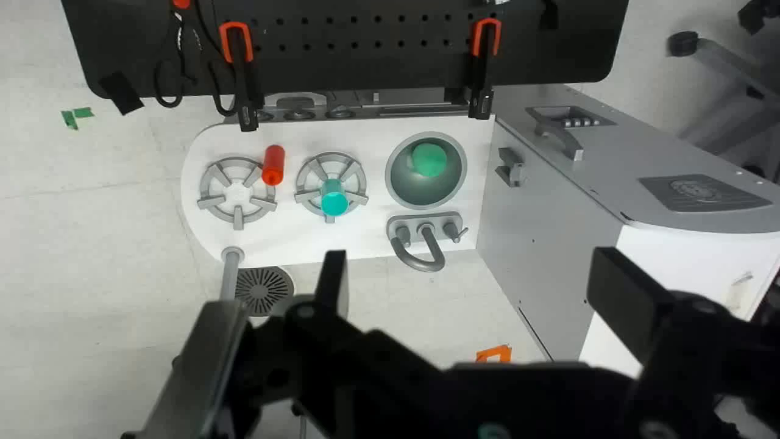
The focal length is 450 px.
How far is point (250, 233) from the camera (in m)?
0.891
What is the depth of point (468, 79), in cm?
54.0
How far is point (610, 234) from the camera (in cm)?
57.2
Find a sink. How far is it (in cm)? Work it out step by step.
Pixel: (423, 190)
Edge pixels: (385, 171), (467, 171)
Size in the image = 467 - 385 = 82 px
Real size ~ 16.8 cm
Depth = focal length * real size / size in the image = 450 * 16.8 / 82 = 92.2 cm
